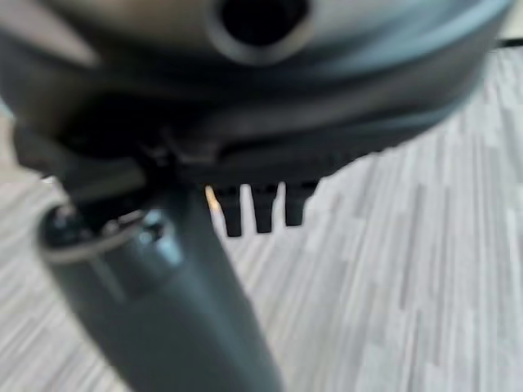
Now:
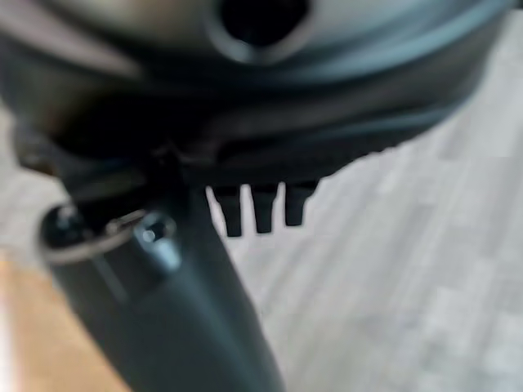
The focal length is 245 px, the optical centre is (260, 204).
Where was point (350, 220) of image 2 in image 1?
[280, 280]
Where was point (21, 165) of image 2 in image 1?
on the gripper
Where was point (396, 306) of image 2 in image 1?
[335, 370]
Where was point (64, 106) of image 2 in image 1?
on the gripper
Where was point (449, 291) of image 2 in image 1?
[379, 342]
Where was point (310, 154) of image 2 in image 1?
on the gripper
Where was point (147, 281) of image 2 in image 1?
on the gripper
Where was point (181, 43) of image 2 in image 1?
on the gripper
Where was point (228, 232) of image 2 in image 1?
on the gripper
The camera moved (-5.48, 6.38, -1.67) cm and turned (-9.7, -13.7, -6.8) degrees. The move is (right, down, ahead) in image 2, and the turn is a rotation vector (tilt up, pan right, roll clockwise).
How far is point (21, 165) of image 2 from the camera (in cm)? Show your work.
Match in image 1: it moves with the camera, so can't triangulate
Depth ≈ 7.9 cm
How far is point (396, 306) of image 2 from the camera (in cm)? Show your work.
Match in image 1: (335, 370)
Lens distortion: small
Without the rotation = (335, 370) rotated by (9.7, 13.7, 6.8) degrees = (375, 338)
Shift in y = 338 - 306 = 32 px
Pixels from centre = 338 - 204 = 134 px
Depth = (focal length × move down - pixels from centre × move ahead) / shift = (245 × 6.38 - 134 × (-1.67)) / 32 = (1563.1 - (-223.78)) / 32 = 1786.88 / 32 = 55.8 cm
